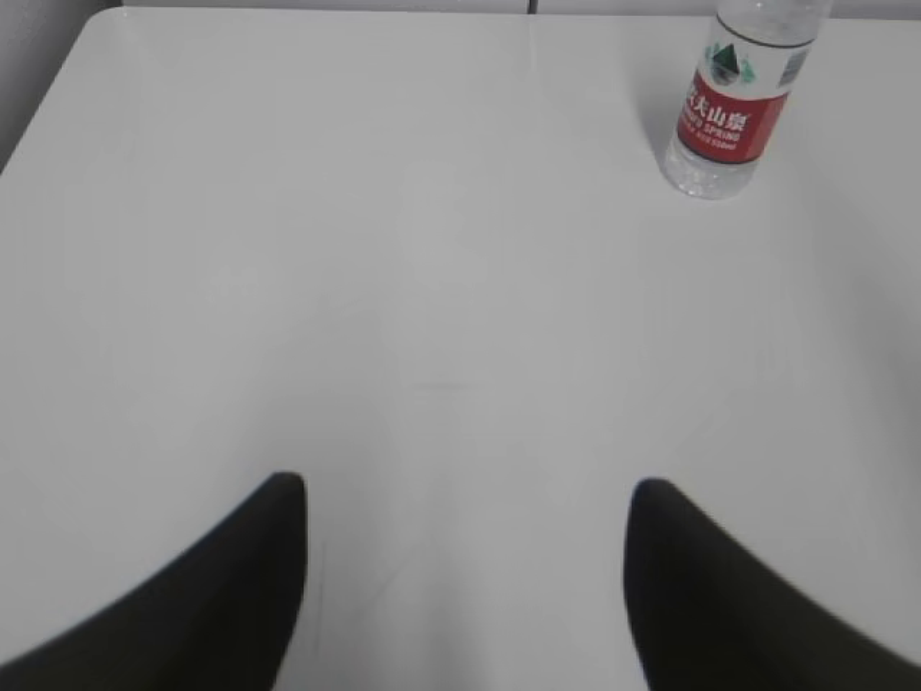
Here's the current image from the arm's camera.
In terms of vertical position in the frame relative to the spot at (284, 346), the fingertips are further down.
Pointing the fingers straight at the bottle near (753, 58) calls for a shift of 16.9 cm right and 6.7 cm up.
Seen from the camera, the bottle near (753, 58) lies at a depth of 42.4 cm.
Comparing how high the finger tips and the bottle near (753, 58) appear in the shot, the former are lower.
